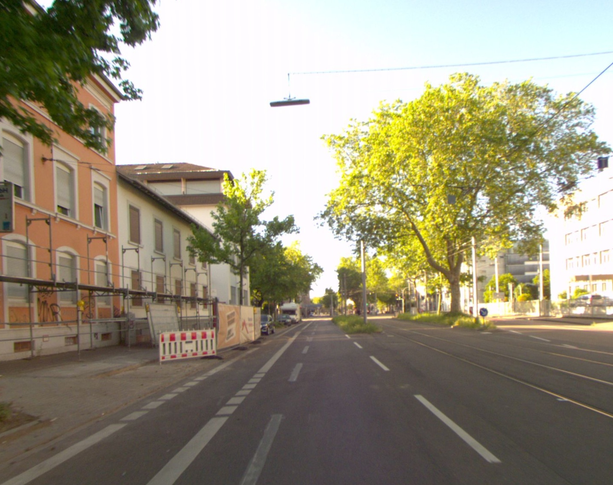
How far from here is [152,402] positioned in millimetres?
7510

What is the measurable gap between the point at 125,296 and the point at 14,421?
1240 centimetres

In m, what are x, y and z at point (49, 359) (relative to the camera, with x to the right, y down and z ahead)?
(-8.52, 3.89, 12.84)

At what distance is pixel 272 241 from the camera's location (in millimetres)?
22739

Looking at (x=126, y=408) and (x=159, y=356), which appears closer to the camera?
(x=126, y=408)

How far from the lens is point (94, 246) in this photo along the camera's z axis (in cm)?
1687

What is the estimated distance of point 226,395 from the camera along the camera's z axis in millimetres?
7721

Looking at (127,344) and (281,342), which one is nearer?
(127,344)

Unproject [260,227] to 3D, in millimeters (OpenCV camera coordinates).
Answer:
(-2865, -833, 25819)

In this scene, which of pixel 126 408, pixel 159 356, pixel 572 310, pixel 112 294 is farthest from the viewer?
pixel 572 310

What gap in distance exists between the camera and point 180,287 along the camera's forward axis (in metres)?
25.8

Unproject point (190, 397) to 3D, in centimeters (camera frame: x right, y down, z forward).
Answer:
(-241, 323, 782)

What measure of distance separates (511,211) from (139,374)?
30.9 meters

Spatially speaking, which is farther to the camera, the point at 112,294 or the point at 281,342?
the point at 281,342

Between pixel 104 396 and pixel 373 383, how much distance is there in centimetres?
568

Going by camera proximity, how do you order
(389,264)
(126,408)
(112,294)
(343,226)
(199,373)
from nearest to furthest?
(126,408) → (199,373) → (112,294) → (343,226) → (389,264)

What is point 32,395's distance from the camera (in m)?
7.81

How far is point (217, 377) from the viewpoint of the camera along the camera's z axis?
10099mm

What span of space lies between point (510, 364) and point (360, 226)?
26.9 meters

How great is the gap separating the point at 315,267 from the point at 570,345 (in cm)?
4943

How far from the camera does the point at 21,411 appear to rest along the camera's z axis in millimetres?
6699

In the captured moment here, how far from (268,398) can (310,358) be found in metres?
6.25

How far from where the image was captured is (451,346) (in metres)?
15.3
